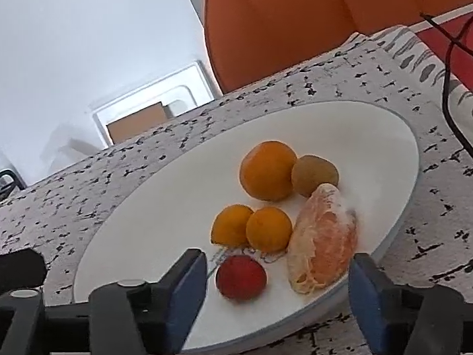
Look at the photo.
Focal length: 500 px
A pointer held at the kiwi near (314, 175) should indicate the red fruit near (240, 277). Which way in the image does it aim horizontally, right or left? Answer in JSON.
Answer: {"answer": "left"}
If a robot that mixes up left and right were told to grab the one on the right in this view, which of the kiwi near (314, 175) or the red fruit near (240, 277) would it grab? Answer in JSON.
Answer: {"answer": "the red fruit"}
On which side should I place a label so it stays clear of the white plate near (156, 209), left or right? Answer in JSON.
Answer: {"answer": "right"}
